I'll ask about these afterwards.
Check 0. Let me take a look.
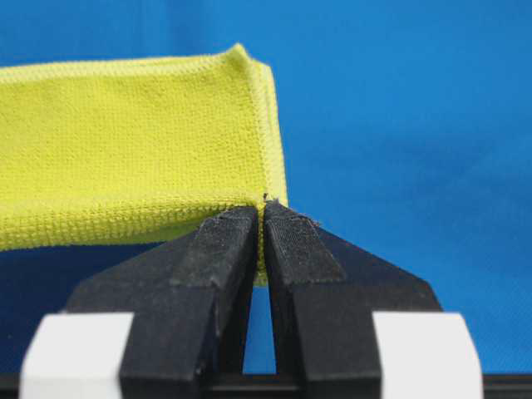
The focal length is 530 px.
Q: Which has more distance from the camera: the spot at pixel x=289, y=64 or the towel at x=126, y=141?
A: spot at pixel x=289, y=64
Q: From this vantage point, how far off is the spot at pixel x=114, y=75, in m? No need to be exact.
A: 0.18
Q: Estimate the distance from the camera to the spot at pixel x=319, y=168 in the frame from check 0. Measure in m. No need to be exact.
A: 0.20
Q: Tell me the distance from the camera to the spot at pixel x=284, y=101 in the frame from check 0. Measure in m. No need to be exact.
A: 0.21
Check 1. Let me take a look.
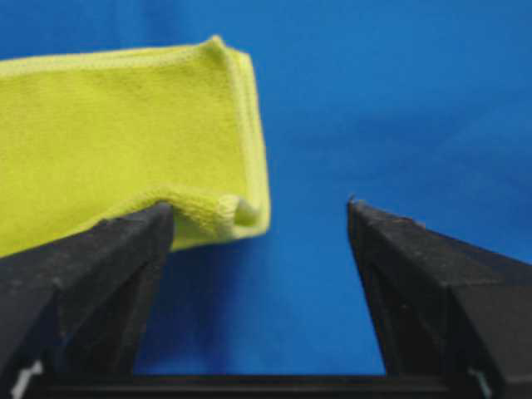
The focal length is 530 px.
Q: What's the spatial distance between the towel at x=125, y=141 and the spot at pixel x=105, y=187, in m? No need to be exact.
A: 0.02
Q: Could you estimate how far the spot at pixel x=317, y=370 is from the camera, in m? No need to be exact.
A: 0.18
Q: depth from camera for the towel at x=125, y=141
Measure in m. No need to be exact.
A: 0.18
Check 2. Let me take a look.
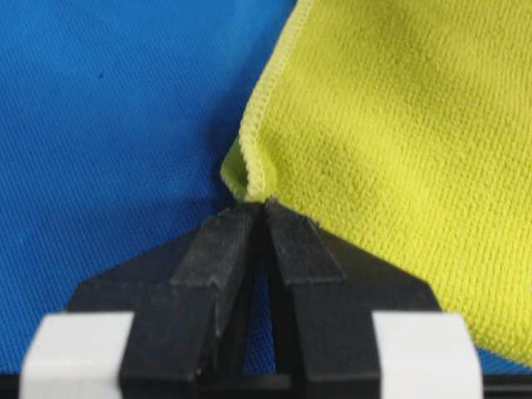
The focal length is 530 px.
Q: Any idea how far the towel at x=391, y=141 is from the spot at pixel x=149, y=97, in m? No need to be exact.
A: 0.07
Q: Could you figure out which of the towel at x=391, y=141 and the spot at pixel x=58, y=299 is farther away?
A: towel at x=391, y=141
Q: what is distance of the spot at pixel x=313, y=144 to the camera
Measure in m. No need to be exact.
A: 0.16
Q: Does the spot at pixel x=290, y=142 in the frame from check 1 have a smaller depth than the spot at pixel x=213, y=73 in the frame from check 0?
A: No.
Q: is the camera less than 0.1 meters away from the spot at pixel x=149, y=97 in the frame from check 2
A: No.
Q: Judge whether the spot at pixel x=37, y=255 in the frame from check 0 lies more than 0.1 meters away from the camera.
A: Yes.
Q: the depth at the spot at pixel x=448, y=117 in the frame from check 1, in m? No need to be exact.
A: 0.21
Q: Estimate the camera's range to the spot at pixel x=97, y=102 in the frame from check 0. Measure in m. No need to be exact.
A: 0.18
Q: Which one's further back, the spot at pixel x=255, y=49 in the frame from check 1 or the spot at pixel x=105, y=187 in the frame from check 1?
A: spot at pixel x=255, y=49 in the frame from check 1
